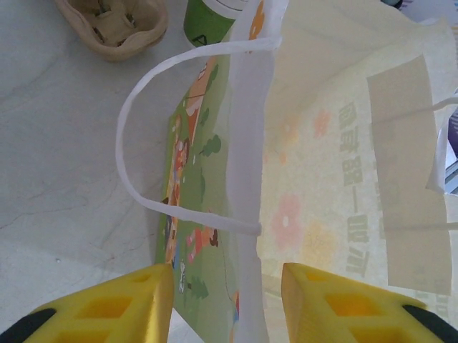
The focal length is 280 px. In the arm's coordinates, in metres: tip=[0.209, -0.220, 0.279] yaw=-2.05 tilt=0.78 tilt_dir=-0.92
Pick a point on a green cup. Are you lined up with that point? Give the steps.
Green cup: at (207, 21)
Spot straight below the gripper: (138, 250)
Offset right in the image ≈ 0.053 m
Offset up in the image ≈ 0.262 m
Image right, in the arm's axes = (cos(yaw), sin(yaw)) = (cos(-2.05), sin(-2.05)) = (-0.461, -0.887)
Image up, in the arm's axes = (-sin(yaw), cos(yaw)) = (0.887, -0.461)
Move = offset right × image right + offset up × image up = 0.053 × (-0.461, -0.887) + 0.262 × (0.887, -0.461) = (0.208, -0.168) m
New position = tip + move = (0.209, -0.220) + (0.208, -0.168) = (0.417, -0.388) m
Distance to move = √(0.208² + (-0.168)²) = 0.267 m
Lined up (within 0.02 m)? 0.267 ≥ 0.02, so no
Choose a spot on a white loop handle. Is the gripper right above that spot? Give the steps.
White loop handle: at (120, 143)
Spot straight below the gripper: (138, 250)
Offset right in the image ≈ -0.028 m
Offset up in the image ≈ 0.124 m
Image right, in the arm's axes = (cos(yaw), sin(yaw)) = (cos(-2.05), sin(-2.05)) = (-0.461, -0.887)
Image up, in the arm's axes = (-sin(yaw), cos(yaw)) = (0.887, -0.461)
Move = offset right × image right + offset up × image up = -0.028 × (-0.461, -0.887) + 0.124 × (0.887, -0.461) = (0.123, -0.032) m
New position = tip + move = (0.209, -0.220) + (0.123, -0.032) = (0.332, -0.252) m
Distance to move = √(0.123² + (-0.032)²) = 0.127 m
Lined up (within 0.02 m)? 0.127 ≥ 0.02, so no
